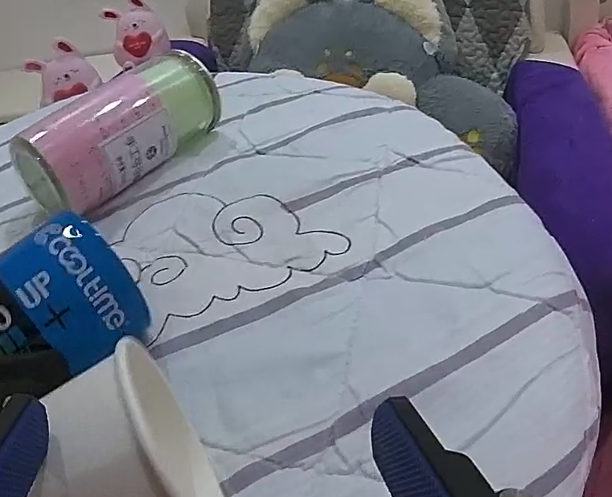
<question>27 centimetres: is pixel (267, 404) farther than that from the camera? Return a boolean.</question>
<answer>False</answer>
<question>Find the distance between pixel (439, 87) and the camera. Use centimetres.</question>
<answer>75.1</answer>
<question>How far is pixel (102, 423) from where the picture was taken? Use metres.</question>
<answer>0.104</answer>
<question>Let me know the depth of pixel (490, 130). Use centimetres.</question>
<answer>68.2</answer>
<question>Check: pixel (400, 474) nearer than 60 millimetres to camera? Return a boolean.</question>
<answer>False</answer>
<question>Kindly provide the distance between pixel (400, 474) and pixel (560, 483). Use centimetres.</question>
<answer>9.3</answer>
